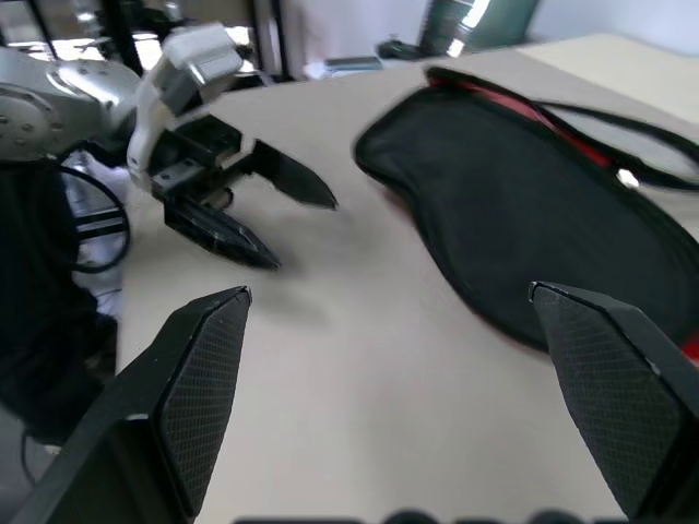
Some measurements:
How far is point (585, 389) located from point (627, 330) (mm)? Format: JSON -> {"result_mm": 16}
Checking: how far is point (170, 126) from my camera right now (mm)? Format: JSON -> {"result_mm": 265}
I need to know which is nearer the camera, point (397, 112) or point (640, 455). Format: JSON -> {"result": "point (640, 455)"}
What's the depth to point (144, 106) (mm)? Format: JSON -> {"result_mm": 249}
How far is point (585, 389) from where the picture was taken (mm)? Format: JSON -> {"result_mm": 81}
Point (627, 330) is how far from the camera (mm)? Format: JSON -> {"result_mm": 72}
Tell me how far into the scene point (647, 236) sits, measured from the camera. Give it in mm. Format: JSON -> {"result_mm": 304}
